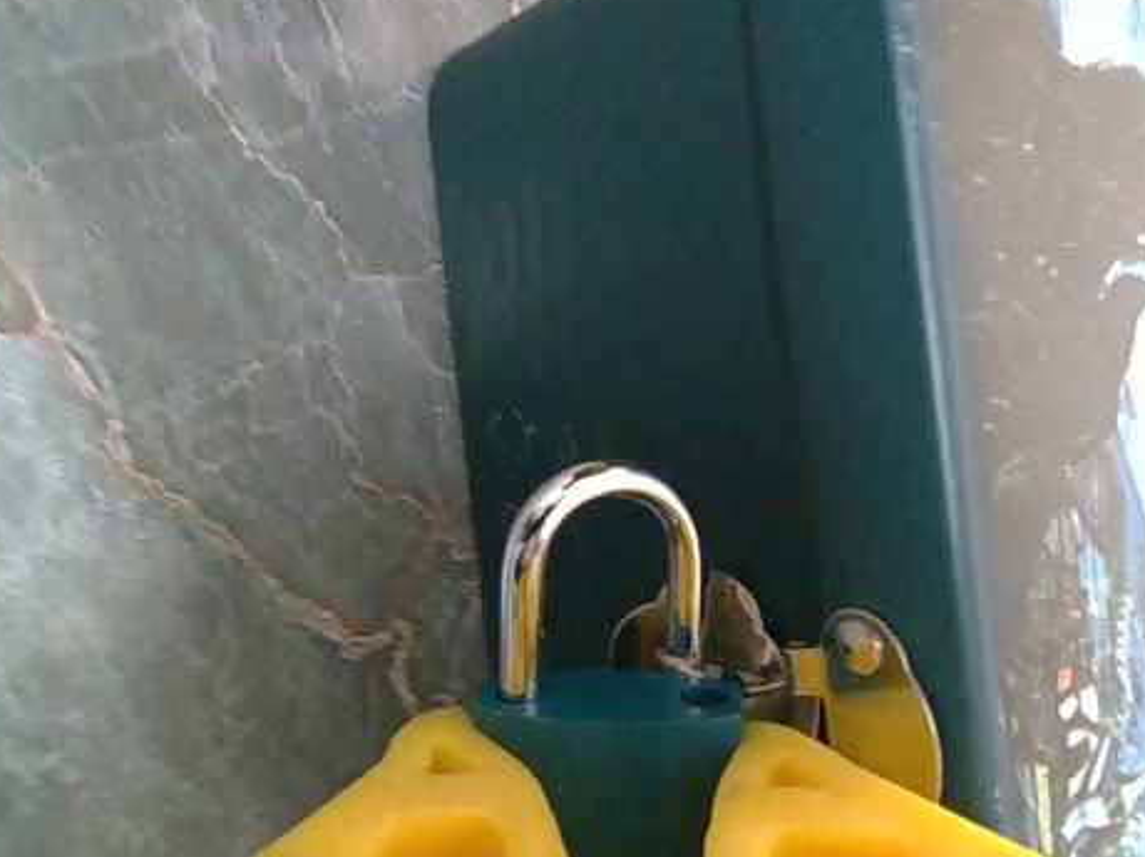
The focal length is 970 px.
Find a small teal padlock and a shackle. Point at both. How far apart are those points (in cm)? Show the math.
Small teal padlock: at (627, 753), depth ≈ 8.2 cm
Shackle: at (582, 483), depth ≈ 9.0 cm
Offset in the image plane ≈ 2.3 cm
Depth offset = 9.0 − 8.2 = 0.8 cm
Straight-line distance = √(offset in the image plane² + depth offset²) = √(2.3² + 0.8²) = 2.4 cm
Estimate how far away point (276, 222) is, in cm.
11.7
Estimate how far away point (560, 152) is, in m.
0.11
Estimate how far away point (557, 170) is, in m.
0.11
